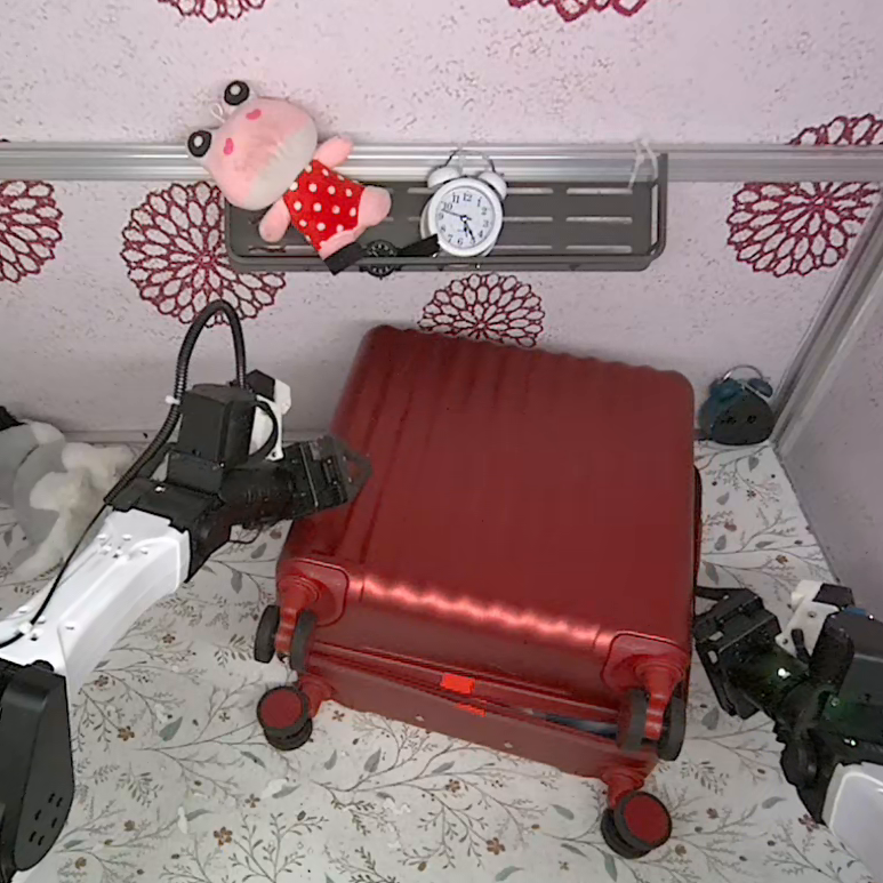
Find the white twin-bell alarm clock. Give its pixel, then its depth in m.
(466, 198), 0.921 m
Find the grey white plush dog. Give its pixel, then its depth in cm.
(29, 466), 107.6 cm
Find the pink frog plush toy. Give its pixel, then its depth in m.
(277, 163), 0.849 m
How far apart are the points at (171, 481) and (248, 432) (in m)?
0.077
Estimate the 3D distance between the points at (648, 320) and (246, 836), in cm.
82.2
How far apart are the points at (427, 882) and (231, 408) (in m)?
0.509
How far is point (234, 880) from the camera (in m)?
0.849
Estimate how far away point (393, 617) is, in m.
0.796
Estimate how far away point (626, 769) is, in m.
0.867
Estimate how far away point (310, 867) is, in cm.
85.5
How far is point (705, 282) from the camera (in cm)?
109.8
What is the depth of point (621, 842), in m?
0.843
